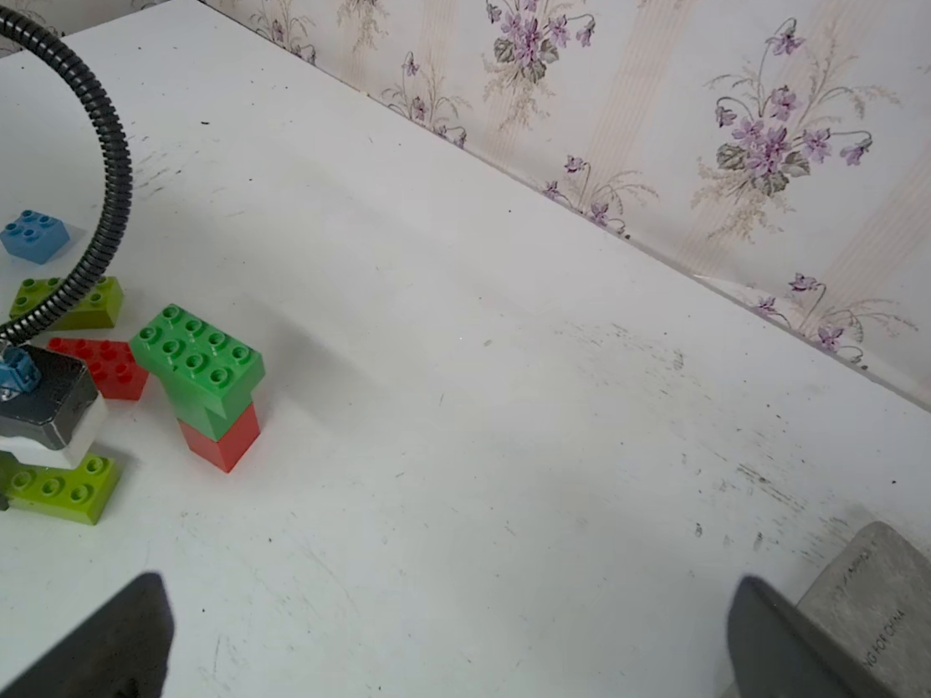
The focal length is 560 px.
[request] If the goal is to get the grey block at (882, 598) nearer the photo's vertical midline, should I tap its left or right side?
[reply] right
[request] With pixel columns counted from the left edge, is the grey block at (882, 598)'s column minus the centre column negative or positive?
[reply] positive
